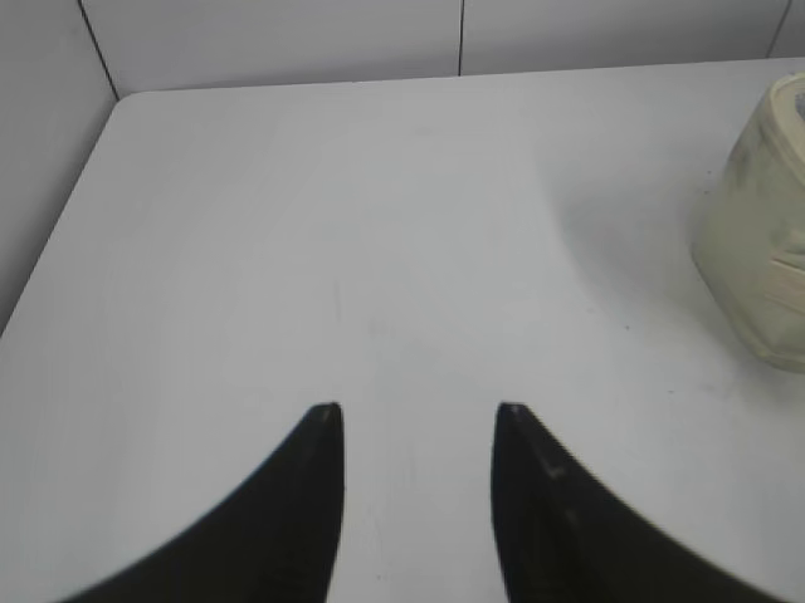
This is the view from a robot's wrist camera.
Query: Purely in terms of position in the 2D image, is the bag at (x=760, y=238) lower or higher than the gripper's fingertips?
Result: The bag at (x=760, y=238) is higher in the 2D image.
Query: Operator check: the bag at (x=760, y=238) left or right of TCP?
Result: It's right for the bag at (x=760, y=238).
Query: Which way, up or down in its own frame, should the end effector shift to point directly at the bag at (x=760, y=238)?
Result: It's down.
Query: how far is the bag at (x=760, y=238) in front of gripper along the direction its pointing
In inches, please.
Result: I'd say 10.4 inches.
